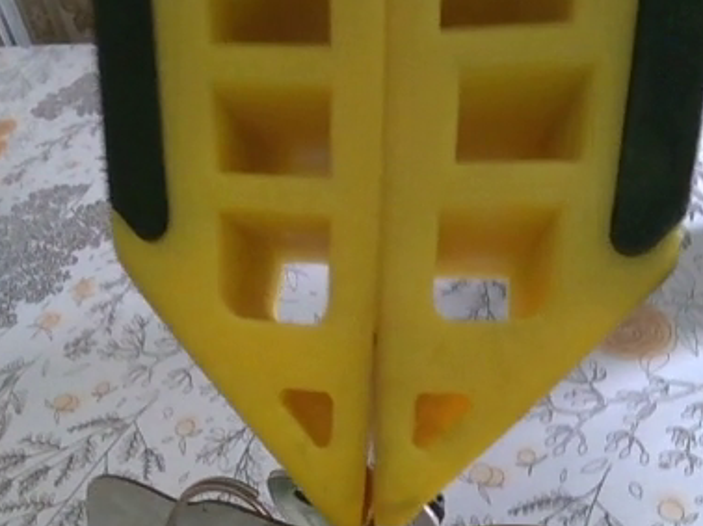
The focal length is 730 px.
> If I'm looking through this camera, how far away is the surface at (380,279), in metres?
0.065 metres
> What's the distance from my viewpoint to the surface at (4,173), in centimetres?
53.6 centimetres
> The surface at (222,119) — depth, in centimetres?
6.4 centimetres
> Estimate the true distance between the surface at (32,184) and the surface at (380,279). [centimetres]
51.4 centimetres
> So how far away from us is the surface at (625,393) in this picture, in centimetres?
31.5 centimetres
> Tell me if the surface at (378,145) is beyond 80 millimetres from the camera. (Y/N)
N
